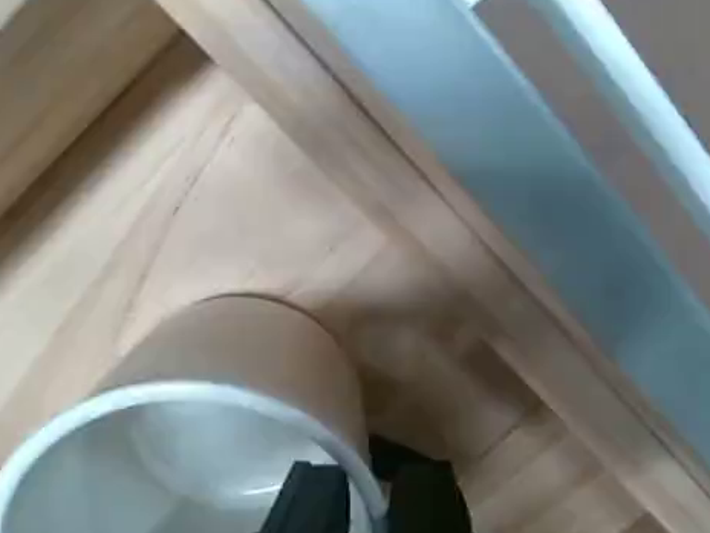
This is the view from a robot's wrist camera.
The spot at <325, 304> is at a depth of 22.7 cm.
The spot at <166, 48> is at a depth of 20.7 cm.
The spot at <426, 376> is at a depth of 23.3 cm.
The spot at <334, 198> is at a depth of 21.8 cm.
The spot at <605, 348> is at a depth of 8.6 cm.
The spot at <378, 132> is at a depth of 12.0 cm.
